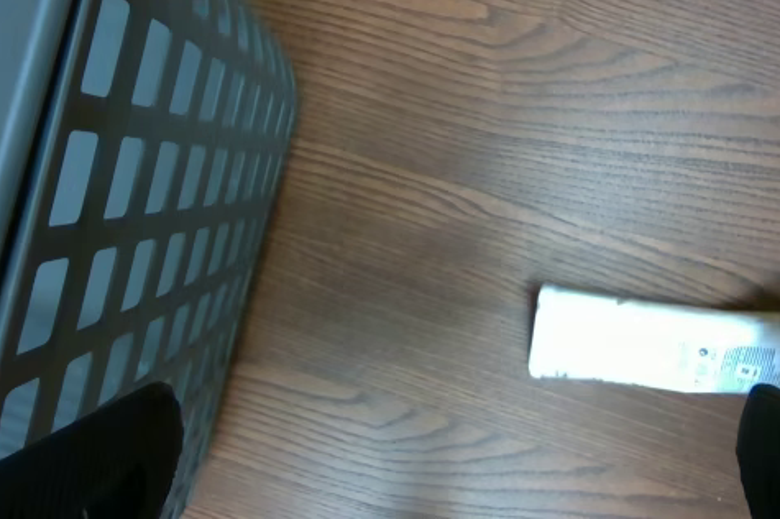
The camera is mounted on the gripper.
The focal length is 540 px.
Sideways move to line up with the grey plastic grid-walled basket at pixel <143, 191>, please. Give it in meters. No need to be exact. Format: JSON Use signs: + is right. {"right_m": -0.10}
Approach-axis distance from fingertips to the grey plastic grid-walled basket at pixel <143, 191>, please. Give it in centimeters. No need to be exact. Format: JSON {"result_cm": 9}
